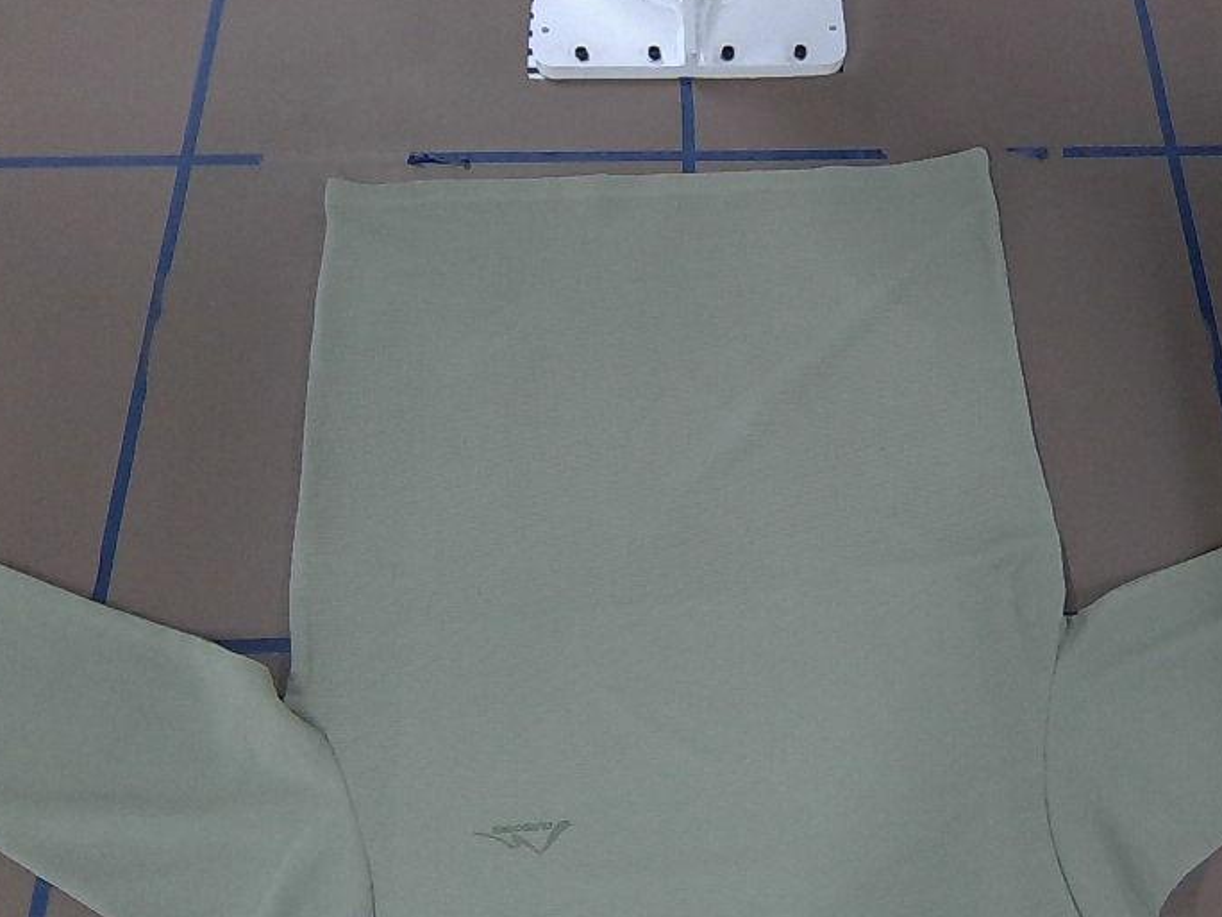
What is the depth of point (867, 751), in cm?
79.0
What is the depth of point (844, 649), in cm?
82.2
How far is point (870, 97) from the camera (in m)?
1.03
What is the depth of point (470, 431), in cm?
88.5
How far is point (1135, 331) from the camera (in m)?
0.96
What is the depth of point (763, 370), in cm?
91.0
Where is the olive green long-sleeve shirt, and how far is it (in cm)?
(670, 689), 81.0 cm
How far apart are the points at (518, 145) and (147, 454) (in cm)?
36.8
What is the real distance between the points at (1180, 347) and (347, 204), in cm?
65.3
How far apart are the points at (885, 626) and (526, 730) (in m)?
0.25
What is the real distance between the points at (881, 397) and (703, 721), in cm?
26.9
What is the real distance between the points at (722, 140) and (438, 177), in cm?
22.9
